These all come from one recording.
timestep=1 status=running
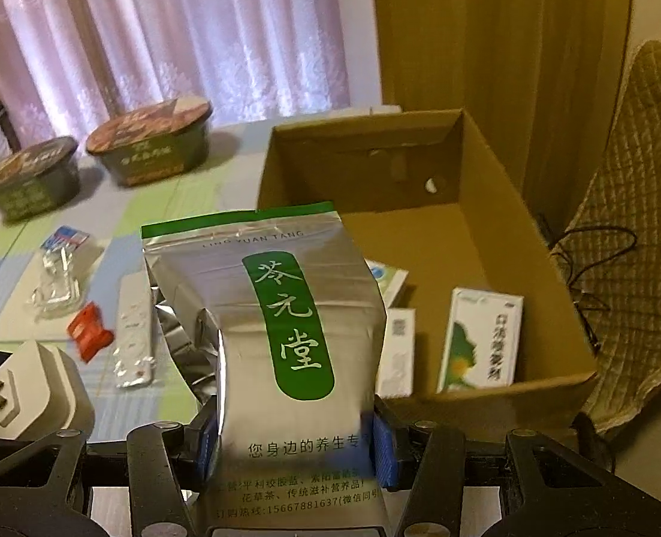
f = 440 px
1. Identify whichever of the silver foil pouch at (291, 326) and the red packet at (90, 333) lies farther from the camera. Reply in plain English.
The red packet, it's more distant.
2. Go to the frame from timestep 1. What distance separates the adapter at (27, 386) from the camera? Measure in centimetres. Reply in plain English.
I'd estimate 16.8 centimeters.
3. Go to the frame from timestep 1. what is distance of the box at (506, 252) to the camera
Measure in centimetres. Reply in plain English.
I'd estimate 37.2 centimeters.
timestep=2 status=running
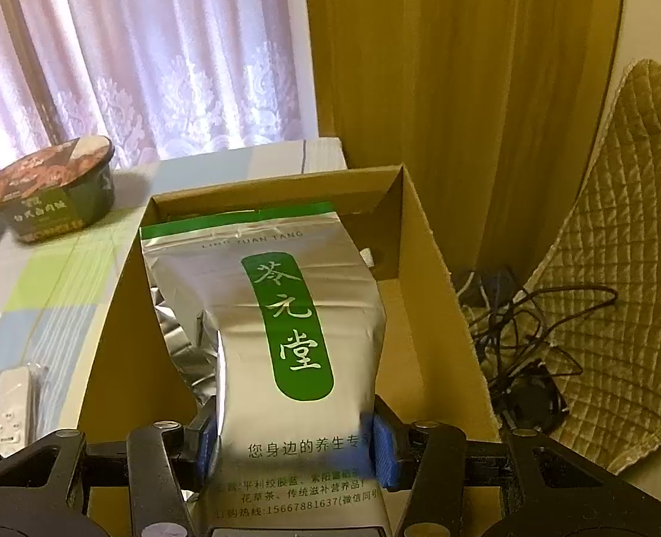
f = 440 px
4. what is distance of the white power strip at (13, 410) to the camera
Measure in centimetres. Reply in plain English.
Looks like 32.5 centimeters.
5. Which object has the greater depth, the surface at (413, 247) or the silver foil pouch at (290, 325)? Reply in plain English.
That's the surface at (413, 247).
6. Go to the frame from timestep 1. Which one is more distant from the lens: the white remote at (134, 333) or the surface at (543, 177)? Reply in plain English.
The surface at (543, 177), by depth.
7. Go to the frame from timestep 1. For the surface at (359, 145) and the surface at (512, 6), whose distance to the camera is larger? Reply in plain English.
Farther: the surface at (512, 6)
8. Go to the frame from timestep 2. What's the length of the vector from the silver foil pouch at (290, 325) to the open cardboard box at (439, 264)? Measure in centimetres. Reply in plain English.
Roughly 17.2 centimeters.
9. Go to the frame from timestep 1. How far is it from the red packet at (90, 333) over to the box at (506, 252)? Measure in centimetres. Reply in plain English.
Just about 42.8 centimeters.
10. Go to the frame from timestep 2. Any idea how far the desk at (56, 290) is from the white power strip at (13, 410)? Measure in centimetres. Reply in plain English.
My estimate is 17.2 centimeters.
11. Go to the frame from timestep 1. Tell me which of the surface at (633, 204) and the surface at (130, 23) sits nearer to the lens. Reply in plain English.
Closer: the surface at (633, 204)
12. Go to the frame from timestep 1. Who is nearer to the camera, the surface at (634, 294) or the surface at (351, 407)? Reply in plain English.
The surface at (351, 407) sits closer.
